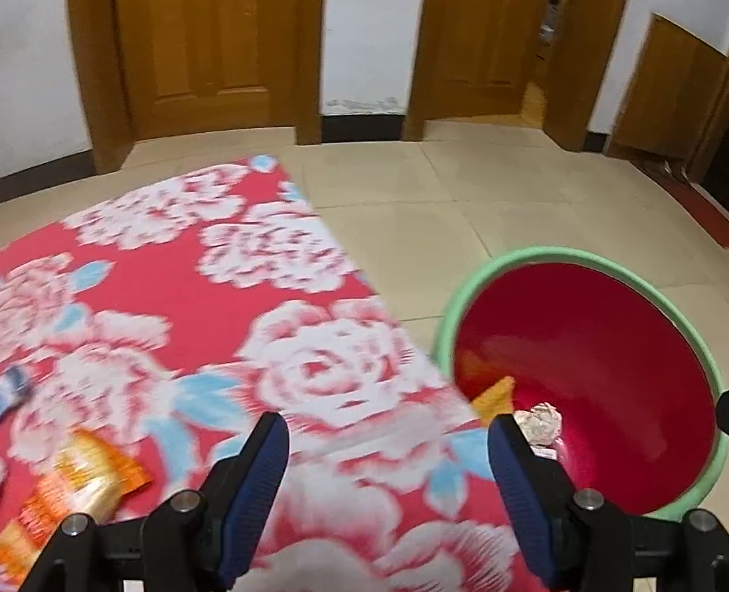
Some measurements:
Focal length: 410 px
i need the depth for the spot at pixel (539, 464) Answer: 8.6 cm.
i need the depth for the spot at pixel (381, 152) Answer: 158.6 cm.
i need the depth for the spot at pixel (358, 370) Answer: 21.7 cm.
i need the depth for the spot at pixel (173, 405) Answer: 19.5 cm.
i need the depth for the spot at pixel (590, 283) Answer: 33.2 cm.
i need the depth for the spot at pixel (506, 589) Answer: 13.6 cm.
